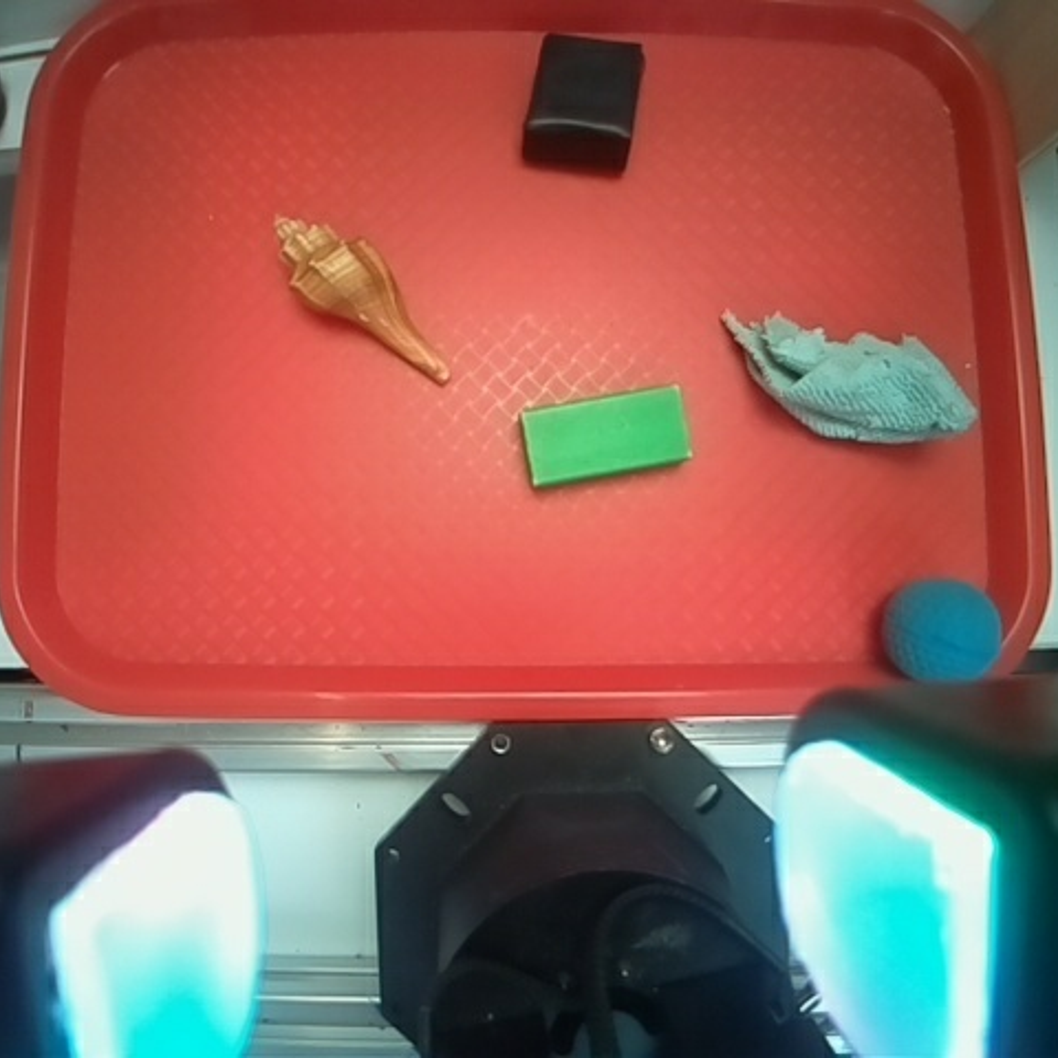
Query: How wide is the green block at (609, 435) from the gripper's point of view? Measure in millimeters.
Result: About 30 millimeters.
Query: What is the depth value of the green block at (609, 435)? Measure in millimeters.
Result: About 278 millimeters.
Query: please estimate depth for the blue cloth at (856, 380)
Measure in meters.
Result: About 0.267 meters.
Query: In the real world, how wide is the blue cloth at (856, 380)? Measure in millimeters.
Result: About 41 millimeters.
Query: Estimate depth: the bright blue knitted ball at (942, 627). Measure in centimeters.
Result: About 25.4 centimeters.
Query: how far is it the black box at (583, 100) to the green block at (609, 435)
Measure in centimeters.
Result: About 13.6 centimeters.
